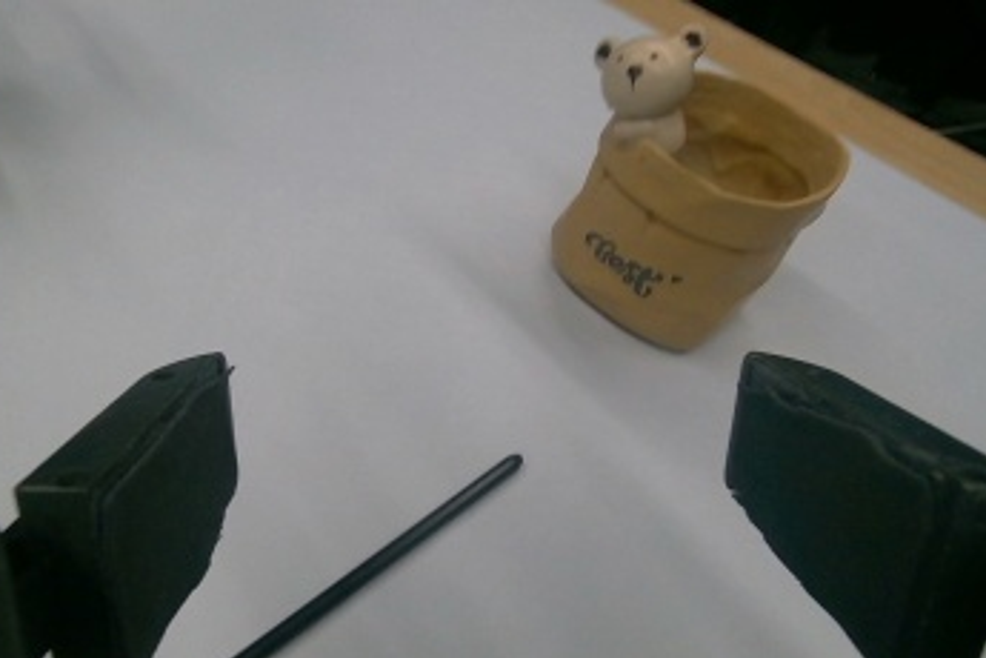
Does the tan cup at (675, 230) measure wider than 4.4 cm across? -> Yes.
